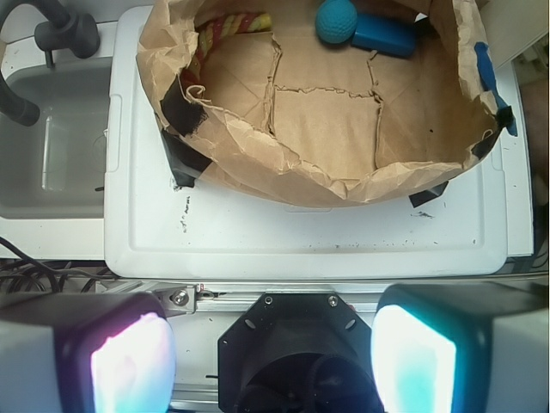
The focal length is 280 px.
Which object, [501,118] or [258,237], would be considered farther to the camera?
[258,237]

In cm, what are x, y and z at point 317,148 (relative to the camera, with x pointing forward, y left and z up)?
(27.3, -5.4, 6.0)

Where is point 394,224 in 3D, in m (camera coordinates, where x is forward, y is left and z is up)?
(0.271, -0.128, -0.014)

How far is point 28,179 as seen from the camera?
34.8cm

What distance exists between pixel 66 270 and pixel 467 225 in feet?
1.35

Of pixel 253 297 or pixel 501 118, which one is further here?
pixel 253 297

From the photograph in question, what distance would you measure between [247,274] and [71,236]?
188 millimetres

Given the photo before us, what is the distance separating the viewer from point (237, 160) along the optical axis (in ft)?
0.54

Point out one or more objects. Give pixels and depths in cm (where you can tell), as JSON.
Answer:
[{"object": "rope", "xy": [232, 25]}, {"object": "white board", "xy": [301, 242], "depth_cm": 27.3}]

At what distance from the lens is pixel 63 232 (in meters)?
0.28

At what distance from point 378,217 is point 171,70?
0.22 meters

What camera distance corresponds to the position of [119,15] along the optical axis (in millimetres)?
300

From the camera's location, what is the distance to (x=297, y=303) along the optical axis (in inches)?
9.46

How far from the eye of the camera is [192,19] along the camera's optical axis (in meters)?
0.20

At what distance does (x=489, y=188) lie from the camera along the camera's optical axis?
27.1 centimetres

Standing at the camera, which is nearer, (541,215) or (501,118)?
(501,118)

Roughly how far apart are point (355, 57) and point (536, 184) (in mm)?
234

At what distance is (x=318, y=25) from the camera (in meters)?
0.27
